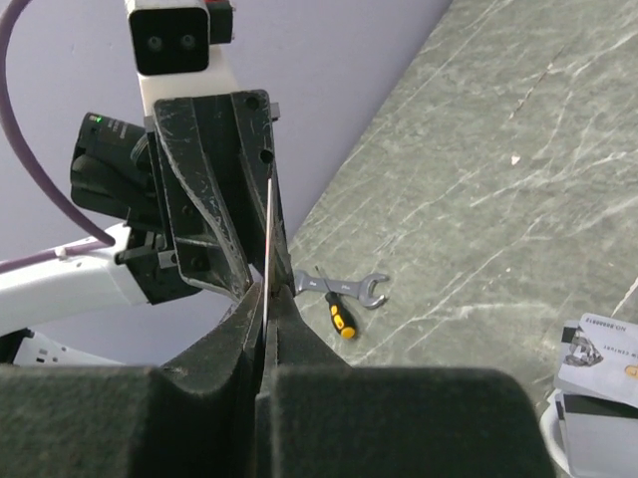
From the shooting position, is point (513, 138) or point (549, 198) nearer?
point (549, 198)

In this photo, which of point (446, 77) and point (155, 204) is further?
point (446, 77)

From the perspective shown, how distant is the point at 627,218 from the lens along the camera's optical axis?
0.389 m

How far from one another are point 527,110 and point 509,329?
0.266 metres

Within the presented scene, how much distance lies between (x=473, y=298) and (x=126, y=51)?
22.92 inches

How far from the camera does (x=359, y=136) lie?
2.697 feet

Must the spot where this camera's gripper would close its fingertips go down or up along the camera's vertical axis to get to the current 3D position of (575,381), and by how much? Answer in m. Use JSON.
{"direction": "down", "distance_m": 0.082}

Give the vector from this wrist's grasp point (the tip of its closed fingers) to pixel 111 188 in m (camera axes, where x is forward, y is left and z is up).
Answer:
(0.148, 0.131, 0.054)

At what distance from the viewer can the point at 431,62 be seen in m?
0.720

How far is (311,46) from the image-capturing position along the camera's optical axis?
0.723 meters

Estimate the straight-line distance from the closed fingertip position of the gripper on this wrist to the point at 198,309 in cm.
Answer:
73.2

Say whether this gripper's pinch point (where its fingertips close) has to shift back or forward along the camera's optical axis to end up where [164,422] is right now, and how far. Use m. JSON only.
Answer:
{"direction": "back", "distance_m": 0.111}

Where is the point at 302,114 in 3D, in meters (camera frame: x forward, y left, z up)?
(0.761, 0.030, 0.220)

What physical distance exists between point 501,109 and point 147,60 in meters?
0.463

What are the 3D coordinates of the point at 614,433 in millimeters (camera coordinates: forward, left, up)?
(296, -193, -128)

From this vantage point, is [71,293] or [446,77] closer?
[71,293]

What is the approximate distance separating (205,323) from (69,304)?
1.668 ft

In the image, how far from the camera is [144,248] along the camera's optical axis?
0.340 m

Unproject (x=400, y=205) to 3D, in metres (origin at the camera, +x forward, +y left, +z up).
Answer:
(0.620, -0.113, 0.047)

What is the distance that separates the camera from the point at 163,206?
25.8cm

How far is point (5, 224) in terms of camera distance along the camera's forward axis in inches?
25.07

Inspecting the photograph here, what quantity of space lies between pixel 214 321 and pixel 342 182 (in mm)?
378

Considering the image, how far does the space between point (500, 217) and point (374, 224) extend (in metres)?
0.195

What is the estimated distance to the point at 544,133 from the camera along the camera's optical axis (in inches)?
19.33

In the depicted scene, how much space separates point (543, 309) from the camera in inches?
16.02

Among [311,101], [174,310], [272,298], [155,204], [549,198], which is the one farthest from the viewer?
[174,310]

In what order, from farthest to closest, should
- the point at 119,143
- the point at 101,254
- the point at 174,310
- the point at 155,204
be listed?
the point at 174,310
the point at 101,254
the point at 155,204
the point at 119,143
